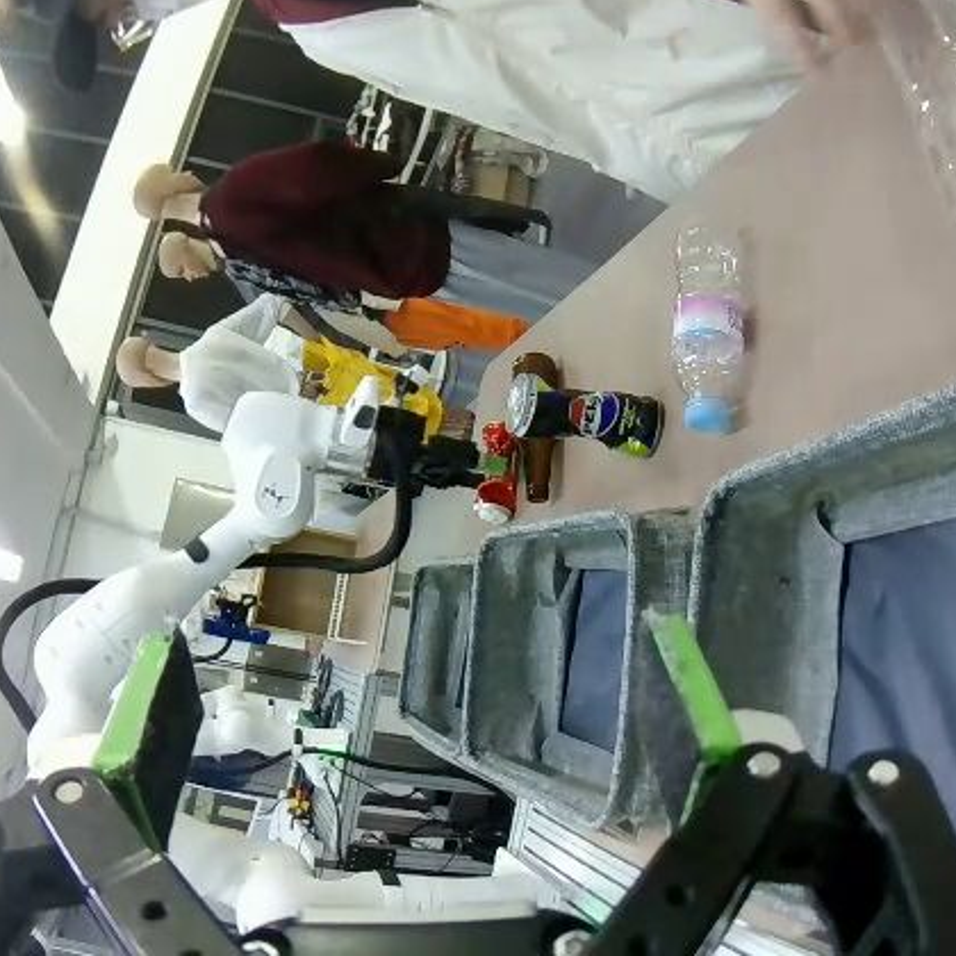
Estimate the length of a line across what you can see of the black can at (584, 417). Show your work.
Physical size ≈ 13.9 cm
Opposite edges: (507, 402), (661, 432)
Size in the image = √((661 − 507)² + (432 − 402)²) = 157 px
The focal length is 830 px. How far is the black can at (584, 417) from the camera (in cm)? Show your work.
Distance from the camera = focal length × physical size / size in the image = 830 × 13.9 / 157 = 73.5 cm
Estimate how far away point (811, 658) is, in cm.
42.7
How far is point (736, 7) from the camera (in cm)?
60.3
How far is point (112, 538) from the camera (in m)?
5.277
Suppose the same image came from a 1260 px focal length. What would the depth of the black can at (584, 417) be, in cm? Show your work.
Distance from the camera = focal length × physical size / size in the image = 1260 × 13.9 / 157 = 111.6 cm
